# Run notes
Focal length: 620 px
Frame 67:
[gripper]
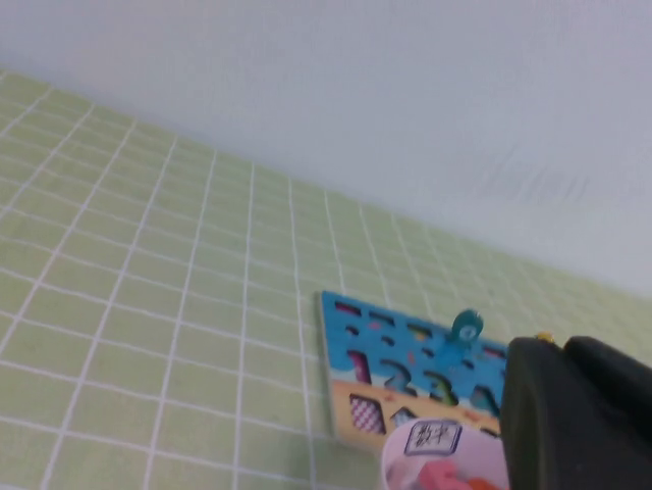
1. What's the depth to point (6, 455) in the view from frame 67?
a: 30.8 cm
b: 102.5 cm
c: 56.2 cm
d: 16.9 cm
a
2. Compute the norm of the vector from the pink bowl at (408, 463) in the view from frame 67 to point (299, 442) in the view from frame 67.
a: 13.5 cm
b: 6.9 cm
b
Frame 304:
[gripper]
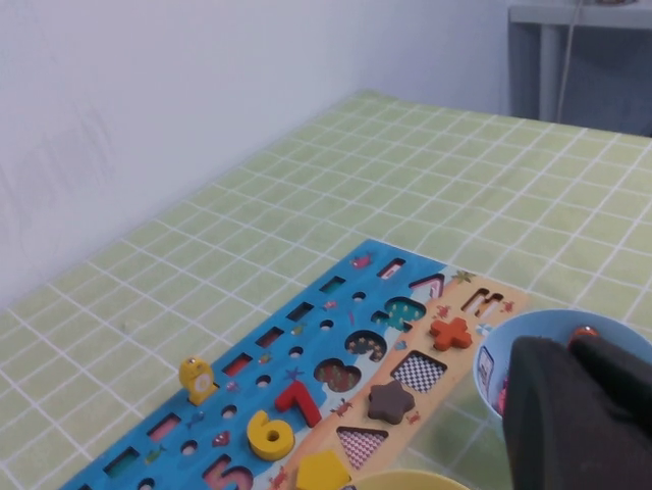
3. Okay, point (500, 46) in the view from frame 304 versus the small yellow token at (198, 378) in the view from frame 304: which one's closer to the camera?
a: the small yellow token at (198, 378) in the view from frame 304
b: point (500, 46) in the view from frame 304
a
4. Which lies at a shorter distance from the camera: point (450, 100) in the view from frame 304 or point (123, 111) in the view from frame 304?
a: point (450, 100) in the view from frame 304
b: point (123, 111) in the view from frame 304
b
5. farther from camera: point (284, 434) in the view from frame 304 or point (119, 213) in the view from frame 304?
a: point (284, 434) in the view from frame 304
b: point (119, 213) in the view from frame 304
b
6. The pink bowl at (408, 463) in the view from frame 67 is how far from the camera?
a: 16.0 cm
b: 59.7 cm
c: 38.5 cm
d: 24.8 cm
c
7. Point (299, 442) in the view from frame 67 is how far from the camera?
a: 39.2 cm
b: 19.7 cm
a
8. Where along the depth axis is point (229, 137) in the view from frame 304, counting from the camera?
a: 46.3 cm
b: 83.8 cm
b
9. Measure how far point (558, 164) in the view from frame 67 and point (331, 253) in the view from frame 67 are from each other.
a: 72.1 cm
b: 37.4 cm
b
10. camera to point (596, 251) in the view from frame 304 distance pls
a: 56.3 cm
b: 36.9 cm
a
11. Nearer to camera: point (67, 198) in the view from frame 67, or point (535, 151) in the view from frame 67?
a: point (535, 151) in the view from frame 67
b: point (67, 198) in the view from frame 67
b
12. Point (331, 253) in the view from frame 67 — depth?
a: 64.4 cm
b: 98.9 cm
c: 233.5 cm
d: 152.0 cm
a
